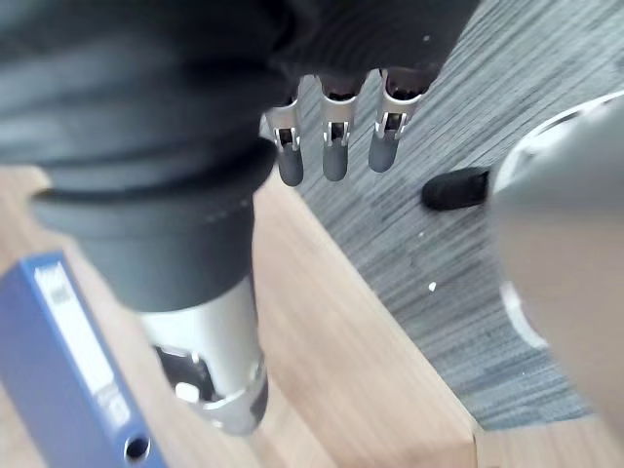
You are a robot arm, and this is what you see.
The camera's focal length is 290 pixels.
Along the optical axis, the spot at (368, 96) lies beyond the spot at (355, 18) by 514 mm.
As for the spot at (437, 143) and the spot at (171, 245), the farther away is the spot at (437, 143).
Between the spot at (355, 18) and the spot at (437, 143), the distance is 554 mm.
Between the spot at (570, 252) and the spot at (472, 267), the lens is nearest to the spot at (570, 252).
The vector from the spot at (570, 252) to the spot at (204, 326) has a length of 156 mm.
